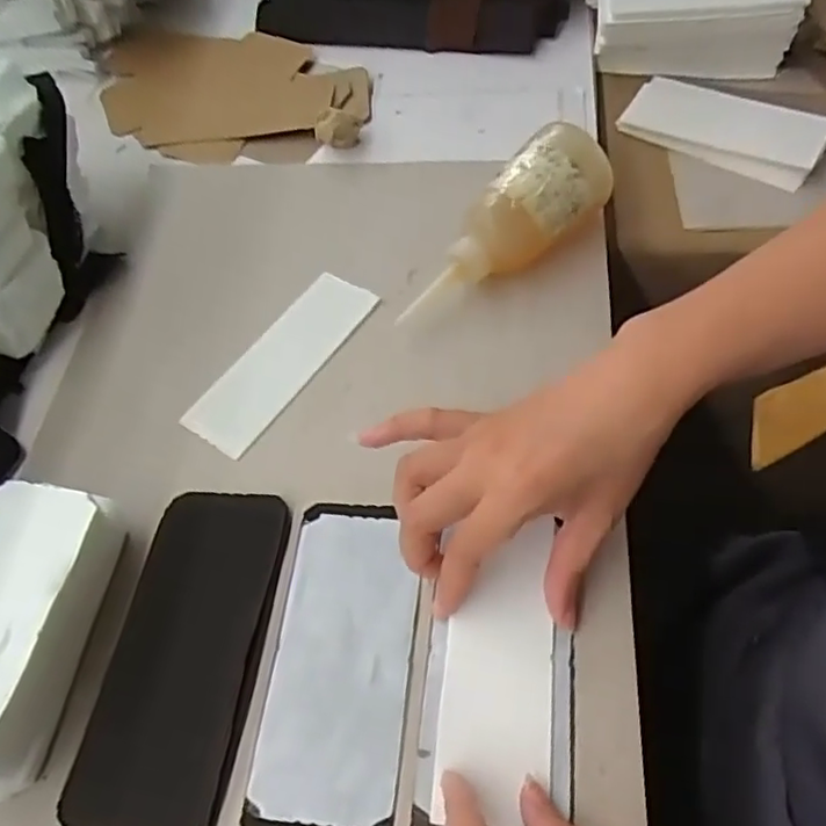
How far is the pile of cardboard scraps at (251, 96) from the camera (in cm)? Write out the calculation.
Endpoints: (99, 94), (371, 100)
Real size ≈ 23.7 cm
Size in pixels = √((371 − 99)² + (100 − 94)²) = 272 px
Focal length ≈ 700 px
Depth = focal length × real size / size in pixels = 700 × 23.7 / 272 = 61.0 cm
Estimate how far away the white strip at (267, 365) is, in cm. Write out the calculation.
Endpoints: (358, 287), (206, 441)
Real size ≈ 14.3 cm
Size in pixels = √((358 − 206)² + (441 − 287)²) = 216 px
Depth = focal length × real size / size in pixels = 700 × 14.3 / 216 = 46.3 cm
